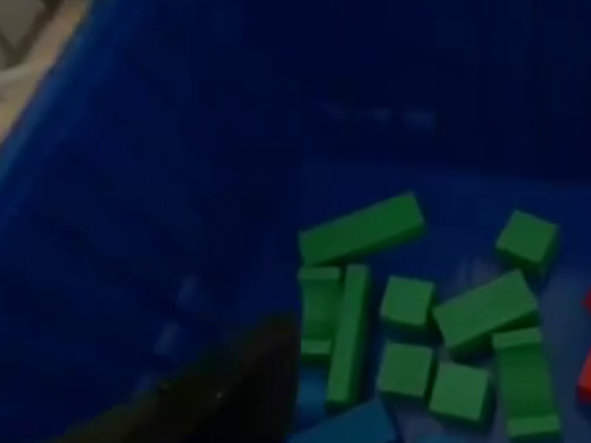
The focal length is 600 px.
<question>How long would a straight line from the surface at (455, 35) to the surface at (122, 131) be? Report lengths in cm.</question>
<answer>18.8 cm</answer>
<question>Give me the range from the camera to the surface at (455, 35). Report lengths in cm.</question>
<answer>32.6 cm</answer>
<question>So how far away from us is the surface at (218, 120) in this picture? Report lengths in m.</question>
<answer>0.396 m</answer>
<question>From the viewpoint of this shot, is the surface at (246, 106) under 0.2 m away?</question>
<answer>no</answer>
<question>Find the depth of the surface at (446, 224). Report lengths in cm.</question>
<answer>42.6 cm</answer>
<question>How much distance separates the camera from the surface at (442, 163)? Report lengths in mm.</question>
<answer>435 mm</answer>
